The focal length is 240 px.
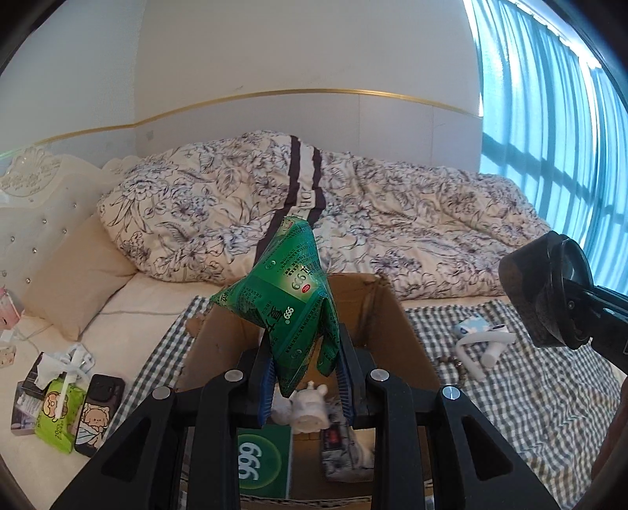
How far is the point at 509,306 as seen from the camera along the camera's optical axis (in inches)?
17.29

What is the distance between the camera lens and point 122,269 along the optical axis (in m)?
0.574

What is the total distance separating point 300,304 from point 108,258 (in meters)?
0.732

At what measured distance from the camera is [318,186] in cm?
79.8

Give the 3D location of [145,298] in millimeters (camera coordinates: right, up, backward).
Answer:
(-406, -74, -521)

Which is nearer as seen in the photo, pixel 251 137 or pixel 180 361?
pixel 180 361

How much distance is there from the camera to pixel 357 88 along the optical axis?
0.929m

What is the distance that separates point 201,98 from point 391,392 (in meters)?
1.475

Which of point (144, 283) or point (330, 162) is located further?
point (330, 162)

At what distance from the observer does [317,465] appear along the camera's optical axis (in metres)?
0.218

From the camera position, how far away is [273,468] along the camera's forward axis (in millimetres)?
163

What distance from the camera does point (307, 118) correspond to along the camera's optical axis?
1031 millimetres

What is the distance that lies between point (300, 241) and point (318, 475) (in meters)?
0.272

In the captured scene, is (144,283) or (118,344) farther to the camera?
(144,283)

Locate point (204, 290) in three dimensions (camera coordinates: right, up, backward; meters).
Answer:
(-0.242, -0.051, -0.552)

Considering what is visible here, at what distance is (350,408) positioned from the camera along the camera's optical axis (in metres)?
0.069

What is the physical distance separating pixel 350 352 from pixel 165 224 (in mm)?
657

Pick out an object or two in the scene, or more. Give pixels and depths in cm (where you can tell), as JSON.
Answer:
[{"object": "cardboard box", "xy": [388, 314], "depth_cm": 29.7}, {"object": "white figurine", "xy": [309, 408], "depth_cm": 25.6}, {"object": "phone case", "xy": [98, 411]}, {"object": "checked cloth", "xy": [529, 385]}, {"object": "green sachet strip", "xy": [290, 309], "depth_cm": 9.3}, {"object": "bead bracelet", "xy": [451, 360]}]
